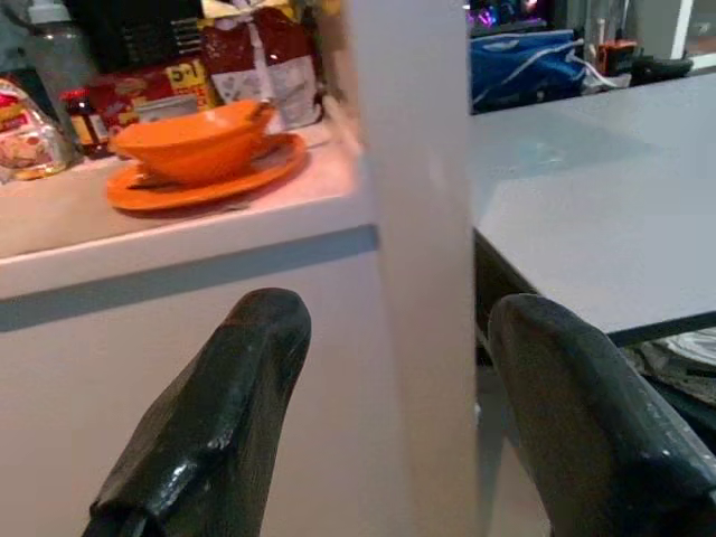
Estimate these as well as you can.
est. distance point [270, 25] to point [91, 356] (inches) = 20
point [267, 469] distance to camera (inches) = 3
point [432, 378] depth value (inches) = 21
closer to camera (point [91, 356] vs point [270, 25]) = point [91, 356]
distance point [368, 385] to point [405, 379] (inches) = 2
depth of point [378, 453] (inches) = 24
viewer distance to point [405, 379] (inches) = 21
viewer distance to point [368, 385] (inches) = 21
